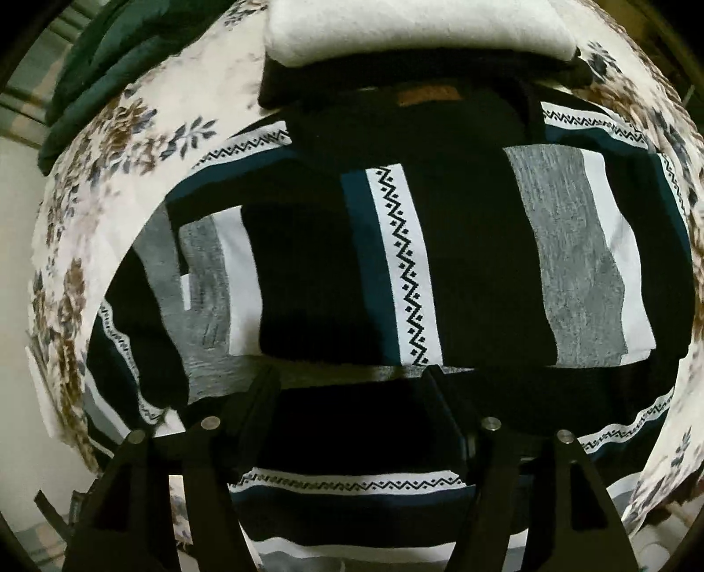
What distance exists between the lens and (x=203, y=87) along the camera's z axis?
0.751 feet

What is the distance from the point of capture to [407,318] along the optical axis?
0.165 metres

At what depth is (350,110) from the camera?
18.6 centimetres

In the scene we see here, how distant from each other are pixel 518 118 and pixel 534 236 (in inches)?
4.32

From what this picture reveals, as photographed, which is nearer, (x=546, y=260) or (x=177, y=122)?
(x=546, y=260)

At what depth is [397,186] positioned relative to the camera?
0.172m

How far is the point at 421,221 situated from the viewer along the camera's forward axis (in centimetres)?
16.7

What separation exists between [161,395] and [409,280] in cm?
24.0

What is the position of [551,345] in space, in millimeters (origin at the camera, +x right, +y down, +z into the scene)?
(137, 32, 144)

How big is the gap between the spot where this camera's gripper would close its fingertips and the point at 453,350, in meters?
0.070

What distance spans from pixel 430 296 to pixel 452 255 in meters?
0.030

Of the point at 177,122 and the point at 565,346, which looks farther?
the point at 177,122

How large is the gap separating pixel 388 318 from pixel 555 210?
5.86 inches

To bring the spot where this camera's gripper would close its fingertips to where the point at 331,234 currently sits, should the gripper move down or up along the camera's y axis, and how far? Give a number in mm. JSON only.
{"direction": "up", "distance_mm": 79}

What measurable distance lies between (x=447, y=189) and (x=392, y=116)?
79 mm

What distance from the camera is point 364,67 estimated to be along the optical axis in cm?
17.6

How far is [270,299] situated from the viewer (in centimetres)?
18.4

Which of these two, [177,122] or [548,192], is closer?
[548,192]

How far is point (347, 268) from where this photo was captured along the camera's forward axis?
17.4 centimetres

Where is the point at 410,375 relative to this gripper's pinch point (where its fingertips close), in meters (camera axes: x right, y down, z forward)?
(0.037, 0.013, 0.034)

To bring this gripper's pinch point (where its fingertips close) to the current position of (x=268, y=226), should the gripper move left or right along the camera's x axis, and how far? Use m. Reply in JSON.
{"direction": "left", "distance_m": 0.062}

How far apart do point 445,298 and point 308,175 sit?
0.131 m

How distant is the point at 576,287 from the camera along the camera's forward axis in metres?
0.141

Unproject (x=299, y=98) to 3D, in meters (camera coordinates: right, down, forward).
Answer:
(-0.047, -0.183, 0.196)

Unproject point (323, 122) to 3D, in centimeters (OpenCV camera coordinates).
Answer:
(-2.2, -14.5, 18.9)
